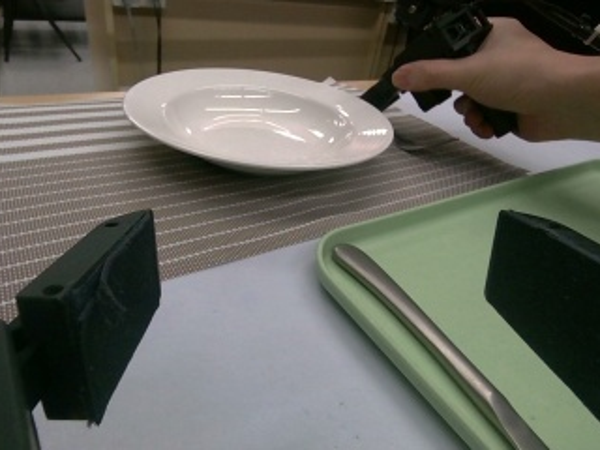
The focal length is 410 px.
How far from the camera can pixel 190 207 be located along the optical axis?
0.25m

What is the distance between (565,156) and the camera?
0.44 m

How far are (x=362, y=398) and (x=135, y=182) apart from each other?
0.20 m

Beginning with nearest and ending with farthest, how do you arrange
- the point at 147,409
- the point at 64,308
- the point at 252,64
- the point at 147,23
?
the point at 64,308
the point at 147,409
the point at 147,23
the point at 252,64

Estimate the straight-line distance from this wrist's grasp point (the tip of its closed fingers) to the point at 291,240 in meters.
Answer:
0.13

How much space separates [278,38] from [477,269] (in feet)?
5.44

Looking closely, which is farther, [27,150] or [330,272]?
[27,150]

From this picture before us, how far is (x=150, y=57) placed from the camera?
142.5 cm

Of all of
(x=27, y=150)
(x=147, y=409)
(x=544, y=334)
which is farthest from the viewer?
(x=27, y=150)

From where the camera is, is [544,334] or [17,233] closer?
[544,334]

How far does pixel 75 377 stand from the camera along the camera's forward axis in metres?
0.06

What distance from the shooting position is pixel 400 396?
16.8 cm

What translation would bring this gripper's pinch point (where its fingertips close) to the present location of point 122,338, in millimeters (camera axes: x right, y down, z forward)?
(-40, 16, -35)

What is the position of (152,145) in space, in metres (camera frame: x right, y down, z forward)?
(-0.117, -0.064, 0.317)

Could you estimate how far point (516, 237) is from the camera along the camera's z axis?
0.10 meters

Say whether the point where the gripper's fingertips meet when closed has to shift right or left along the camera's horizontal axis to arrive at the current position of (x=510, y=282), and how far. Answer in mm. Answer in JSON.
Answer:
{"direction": "right", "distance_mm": 44}

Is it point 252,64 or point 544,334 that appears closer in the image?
point 544,334

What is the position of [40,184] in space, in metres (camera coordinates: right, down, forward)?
(-0.165, -0.026, 0.248)

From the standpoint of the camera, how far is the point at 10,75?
2331 mm

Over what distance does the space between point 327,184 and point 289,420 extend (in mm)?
188

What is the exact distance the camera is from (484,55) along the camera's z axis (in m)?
0.32

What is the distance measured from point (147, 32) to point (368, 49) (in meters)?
1.06

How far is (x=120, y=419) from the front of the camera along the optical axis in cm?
14.2

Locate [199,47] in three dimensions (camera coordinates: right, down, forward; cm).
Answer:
(-37.9, -67.1, 151.1)

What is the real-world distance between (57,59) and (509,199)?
3.22 metres

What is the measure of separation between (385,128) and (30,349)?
0.988 feet

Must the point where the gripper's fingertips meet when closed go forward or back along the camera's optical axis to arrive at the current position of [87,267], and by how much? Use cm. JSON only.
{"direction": "back", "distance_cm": 4.5}
